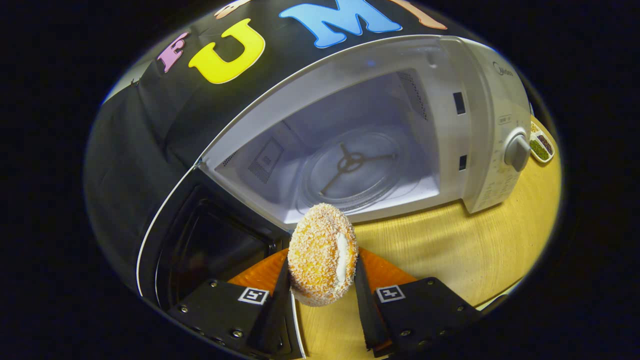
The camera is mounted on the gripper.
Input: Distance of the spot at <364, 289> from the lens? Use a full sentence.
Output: The estimated depth of the spot at <364, 289> from the camera is 7.4 cm.
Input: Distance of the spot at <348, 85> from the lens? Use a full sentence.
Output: The estimated depth of the spot at <348, 85> from the camera is 9.2 cm.
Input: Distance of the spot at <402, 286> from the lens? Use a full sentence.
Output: The estimated depth of the spot at <402, 286> from the camera is 6.4 cm.
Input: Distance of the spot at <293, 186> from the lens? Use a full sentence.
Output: The estimated depth of the spot at <293, 186> from the camera is 35.6 cm.
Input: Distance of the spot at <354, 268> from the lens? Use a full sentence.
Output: The estimated depth of the spot at <354, 268> from the camera is 10.7 cm.
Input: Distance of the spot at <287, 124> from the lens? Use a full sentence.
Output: The estimated depth of the spot at <287, 124> from the camera is 42.5 cm.
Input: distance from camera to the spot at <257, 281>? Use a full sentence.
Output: The camera is separated from the spot at <257, 281> by 8.2 cm.
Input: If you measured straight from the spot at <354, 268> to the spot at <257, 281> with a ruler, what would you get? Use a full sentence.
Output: The 3D distance between the spot at <354, 268> and the spot at <257, 281> comes to 7.2 cm.
